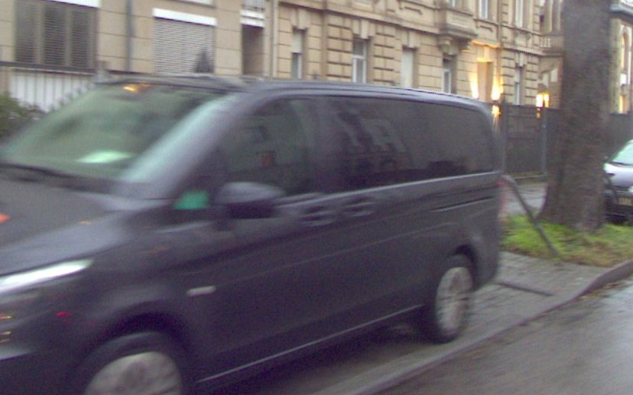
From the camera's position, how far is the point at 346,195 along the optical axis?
15.1 feet

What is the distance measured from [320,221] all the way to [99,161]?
1.28 metres

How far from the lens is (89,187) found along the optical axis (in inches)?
141

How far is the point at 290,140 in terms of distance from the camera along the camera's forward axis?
491cm

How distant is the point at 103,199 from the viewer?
3.44 meters

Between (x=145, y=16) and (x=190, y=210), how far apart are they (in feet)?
47.0

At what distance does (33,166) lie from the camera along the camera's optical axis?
410 centimetres

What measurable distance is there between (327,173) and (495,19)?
29026 mm

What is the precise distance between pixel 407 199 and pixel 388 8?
20914 mm

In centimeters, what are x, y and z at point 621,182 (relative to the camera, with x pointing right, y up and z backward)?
(426, 23, -1154)

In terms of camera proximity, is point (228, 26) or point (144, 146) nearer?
point (144, 146)

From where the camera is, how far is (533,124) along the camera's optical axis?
2036 cm

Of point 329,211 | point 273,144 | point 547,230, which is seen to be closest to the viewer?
point 329,211

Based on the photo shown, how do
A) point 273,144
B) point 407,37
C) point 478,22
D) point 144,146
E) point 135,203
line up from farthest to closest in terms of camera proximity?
1. point 478,22
2. point 407,37
3. point 144,146
4. point 273,144
5. point 135,203

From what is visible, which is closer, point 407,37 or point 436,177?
point 436,177

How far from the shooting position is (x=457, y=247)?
6333 mm

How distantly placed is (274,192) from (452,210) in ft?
7.40

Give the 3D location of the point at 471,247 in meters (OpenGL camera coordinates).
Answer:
(1.20, -0.37, -6.30)

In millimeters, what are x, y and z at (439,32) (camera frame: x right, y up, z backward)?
(4454, 5840, -28392)

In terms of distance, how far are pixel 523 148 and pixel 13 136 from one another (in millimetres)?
16890

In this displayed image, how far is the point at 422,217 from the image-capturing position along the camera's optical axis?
5.42 meters

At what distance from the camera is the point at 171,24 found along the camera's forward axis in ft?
58.4
